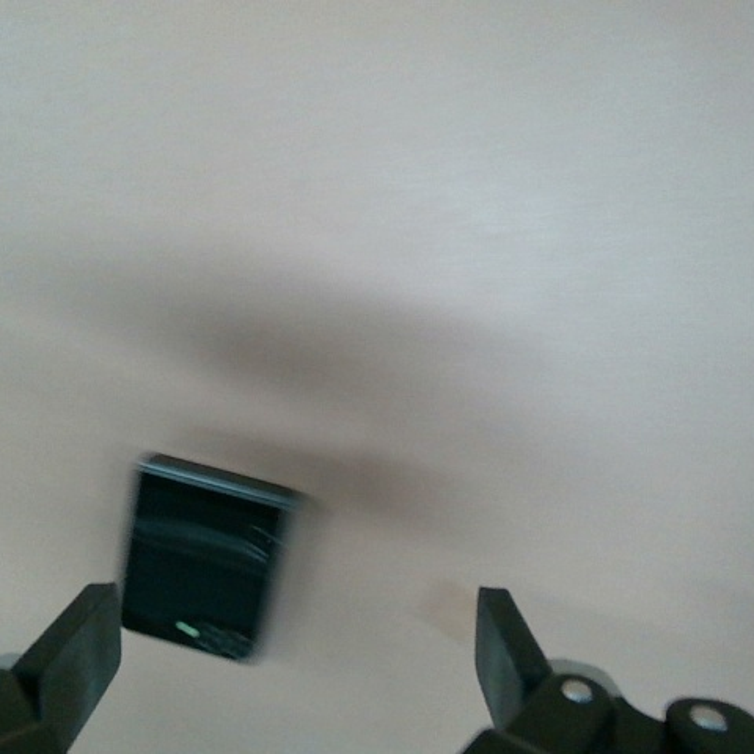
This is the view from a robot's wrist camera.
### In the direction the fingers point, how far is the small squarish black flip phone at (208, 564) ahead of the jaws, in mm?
104 millimeters

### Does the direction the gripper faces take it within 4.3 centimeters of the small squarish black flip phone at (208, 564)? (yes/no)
no

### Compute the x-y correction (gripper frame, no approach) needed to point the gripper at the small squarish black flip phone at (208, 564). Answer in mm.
49 millimeters left and 35 millimeters down

